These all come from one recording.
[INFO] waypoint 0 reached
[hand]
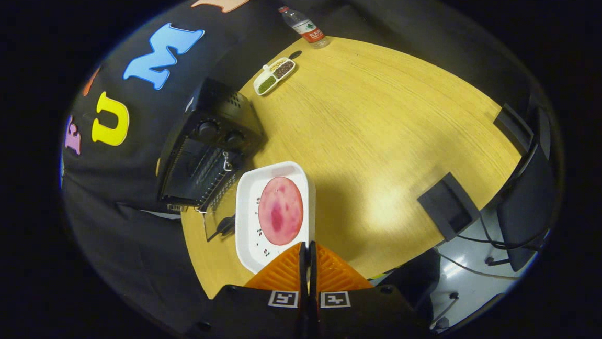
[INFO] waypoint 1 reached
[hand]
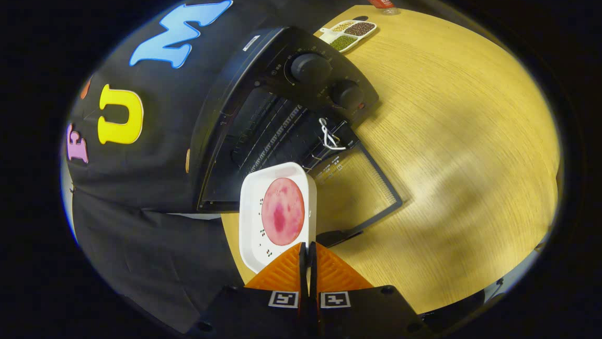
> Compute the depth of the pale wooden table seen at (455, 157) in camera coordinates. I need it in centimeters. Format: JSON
{"estimate_cm": 12.7}
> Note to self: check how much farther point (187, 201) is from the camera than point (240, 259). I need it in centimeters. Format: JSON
{"estimate_cm": 28.9}
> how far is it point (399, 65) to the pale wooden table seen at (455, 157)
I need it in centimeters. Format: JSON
{"estimate_cm": 19.7}
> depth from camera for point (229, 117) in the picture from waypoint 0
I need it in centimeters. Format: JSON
{"estimate_cm": 30.1}
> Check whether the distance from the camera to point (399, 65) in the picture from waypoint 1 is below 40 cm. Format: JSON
{"estimate": true}
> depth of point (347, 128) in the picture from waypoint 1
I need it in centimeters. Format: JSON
{"estimate_cm": 20.6}
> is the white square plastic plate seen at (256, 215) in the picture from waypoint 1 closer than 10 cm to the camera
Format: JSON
{"estimate": false}
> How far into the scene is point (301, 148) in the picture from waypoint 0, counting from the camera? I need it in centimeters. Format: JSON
{"estimate_cm": 31.5}
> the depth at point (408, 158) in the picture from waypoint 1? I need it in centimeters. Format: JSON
{"estimate_cm": 17.8}
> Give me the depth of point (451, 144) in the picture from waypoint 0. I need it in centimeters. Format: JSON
{"estimate_cm": 14.9}
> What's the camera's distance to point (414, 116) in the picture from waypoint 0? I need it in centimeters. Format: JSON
{"estimate_cm": 19.6}
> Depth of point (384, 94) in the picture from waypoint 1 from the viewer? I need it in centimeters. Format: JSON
{"estimate_cm": 21.4}
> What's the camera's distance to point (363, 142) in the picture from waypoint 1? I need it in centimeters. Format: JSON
{"estimate_cm": 23.4}
